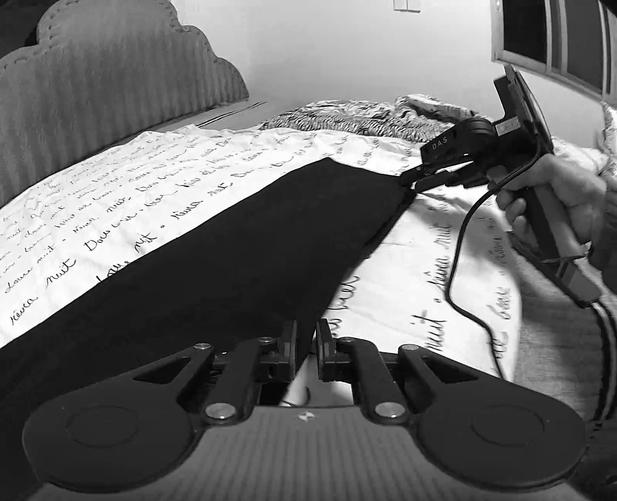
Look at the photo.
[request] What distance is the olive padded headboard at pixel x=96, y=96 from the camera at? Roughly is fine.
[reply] 78cm.
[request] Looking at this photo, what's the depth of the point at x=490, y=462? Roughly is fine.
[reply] 4cm.
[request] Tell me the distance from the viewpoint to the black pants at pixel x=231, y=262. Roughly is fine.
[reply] 21cm.
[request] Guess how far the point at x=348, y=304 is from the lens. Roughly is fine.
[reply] 19cm.
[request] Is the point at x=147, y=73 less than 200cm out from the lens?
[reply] Yep.
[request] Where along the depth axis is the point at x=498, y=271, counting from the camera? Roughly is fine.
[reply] 22cm.
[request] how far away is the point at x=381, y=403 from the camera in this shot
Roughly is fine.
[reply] 6cm.
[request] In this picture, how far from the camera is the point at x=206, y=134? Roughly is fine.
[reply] 68cm.
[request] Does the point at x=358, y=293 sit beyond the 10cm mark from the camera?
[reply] Yep.
